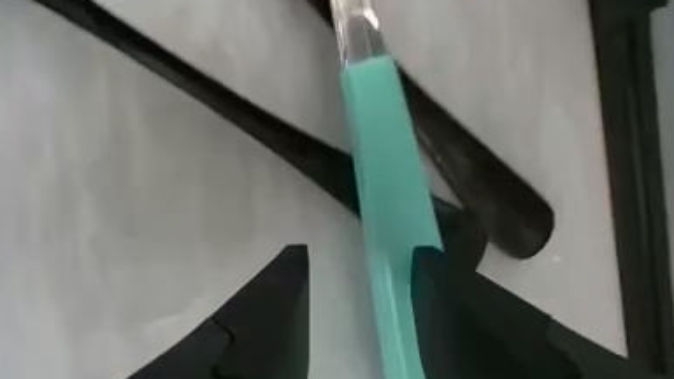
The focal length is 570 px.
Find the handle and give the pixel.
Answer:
[413,244]

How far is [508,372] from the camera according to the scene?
6.8 cm

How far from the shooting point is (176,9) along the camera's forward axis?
0.332 feet

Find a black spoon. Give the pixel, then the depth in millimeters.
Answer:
[151, 44], 101 millimeters

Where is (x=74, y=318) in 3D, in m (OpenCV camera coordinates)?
(-0.049, 0.024, 0.105)

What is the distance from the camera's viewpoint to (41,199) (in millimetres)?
98

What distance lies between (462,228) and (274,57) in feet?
0.19

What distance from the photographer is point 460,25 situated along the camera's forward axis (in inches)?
4.99

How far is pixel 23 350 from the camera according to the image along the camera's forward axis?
0.334 feet

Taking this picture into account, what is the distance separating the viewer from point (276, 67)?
11.1cm

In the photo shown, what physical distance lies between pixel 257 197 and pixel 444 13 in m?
0.06

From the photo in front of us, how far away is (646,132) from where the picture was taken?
158 mm

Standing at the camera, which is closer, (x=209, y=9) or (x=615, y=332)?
(x=209, y=9)

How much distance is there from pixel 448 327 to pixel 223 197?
0.05 meters

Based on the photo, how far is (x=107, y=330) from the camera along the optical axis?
108 mm

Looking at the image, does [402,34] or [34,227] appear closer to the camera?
[34,227]

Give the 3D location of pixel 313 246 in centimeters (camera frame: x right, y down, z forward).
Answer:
(-0.5, 1.2, 12.2)

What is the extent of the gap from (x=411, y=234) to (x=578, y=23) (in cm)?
7.2
